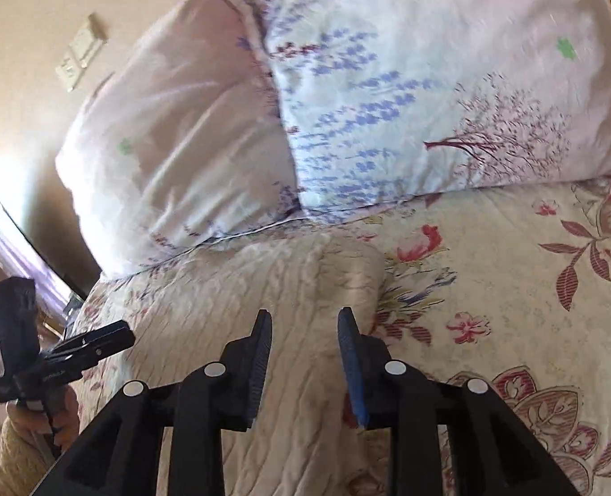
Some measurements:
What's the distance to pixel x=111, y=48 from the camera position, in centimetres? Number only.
30.8

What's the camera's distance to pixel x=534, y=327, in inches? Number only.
5.0

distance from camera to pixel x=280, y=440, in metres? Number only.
0.117

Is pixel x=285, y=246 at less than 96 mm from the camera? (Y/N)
N

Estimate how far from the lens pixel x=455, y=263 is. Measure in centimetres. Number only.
19.5

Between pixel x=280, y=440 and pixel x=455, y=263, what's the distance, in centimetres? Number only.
17.6

